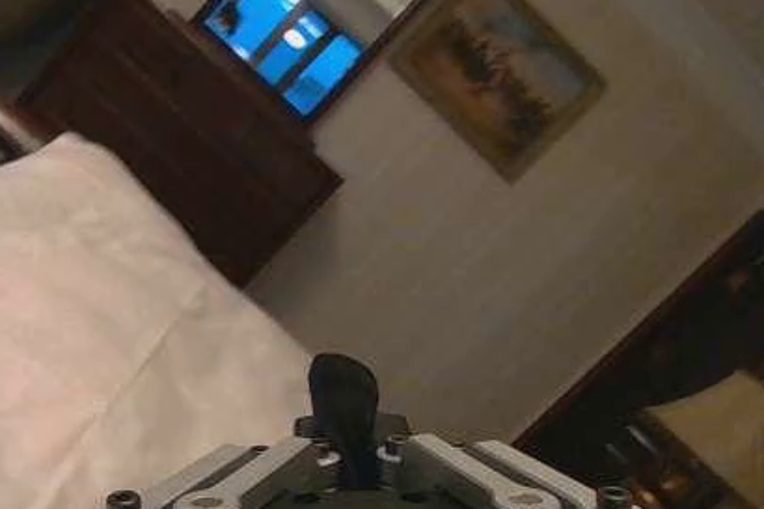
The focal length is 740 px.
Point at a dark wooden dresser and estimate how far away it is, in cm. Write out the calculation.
Position in the image: (138, 81)
Endpoints: (72, 36), (298, 224)
Apparent size = √((298 − 72)² + (224 − 36)²) = 294 px
Real size ≈ 111.5 cm
Depth = focal length × real size ÷ apparent size = 740 × 111.5 ÷ 294 = 280.6 cm
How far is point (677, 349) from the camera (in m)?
3.31
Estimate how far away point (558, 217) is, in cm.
345.1
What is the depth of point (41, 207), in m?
1.01
